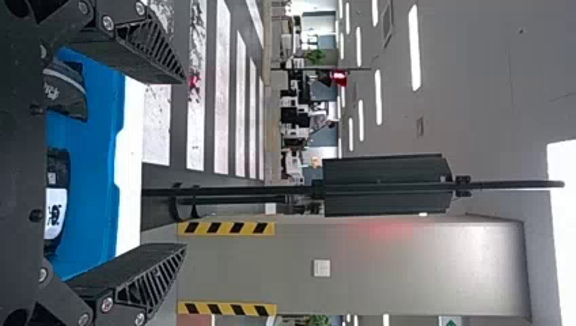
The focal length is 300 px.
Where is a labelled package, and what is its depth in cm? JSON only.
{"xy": [57, 197], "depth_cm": 36.4}
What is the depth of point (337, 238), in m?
2.358
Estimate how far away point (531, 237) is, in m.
2.172
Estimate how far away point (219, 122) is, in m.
3.569
